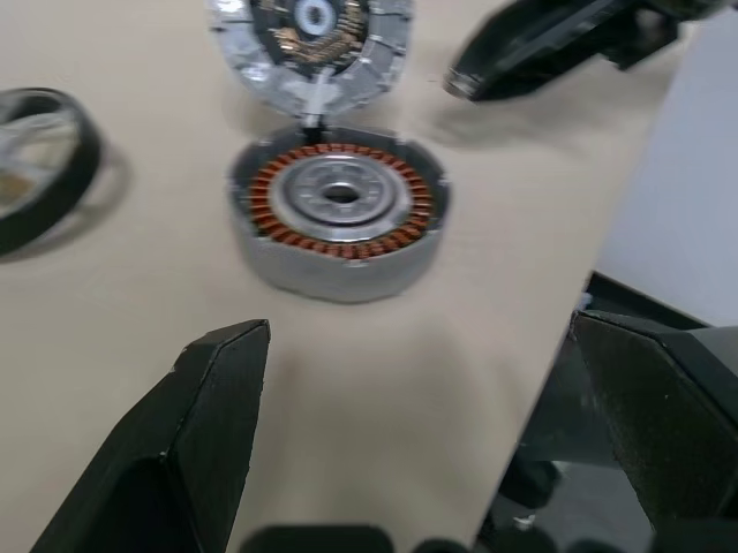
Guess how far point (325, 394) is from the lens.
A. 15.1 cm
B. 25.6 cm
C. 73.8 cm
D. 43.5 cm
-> A
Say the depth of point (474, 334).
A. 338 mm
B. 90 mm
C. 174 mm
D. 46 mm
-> C
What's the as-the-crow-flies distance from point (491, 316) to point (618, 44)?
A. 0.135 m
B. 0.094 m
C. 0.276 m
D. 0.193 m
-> A
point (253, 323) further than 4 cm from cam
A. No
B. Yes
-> B
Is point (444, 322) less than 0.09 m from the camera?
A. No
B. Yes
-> A
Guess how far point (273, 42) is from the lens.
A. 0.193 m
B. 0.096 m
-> A
